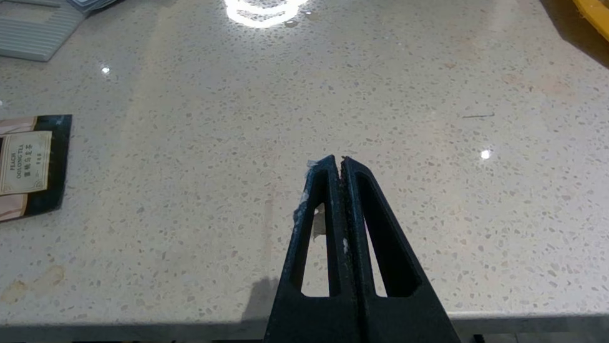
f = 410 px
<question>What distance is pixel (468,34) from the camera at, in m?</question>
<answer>About 0.381 m.</answer>
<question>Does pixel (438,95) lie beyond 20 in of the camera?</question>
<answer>No.</answer>
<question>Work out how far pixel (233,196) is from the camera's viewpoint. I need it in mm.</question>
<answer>About 276 mm.</answer>
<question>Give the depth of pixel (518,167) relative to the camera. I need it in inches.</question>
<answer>About 11.3 in.</answer>
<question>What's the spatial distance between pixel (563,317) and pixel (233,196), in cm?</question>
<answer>About 21.2 cm.</answer>
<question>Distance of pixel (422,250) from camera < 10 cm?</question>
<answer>No.</answer>
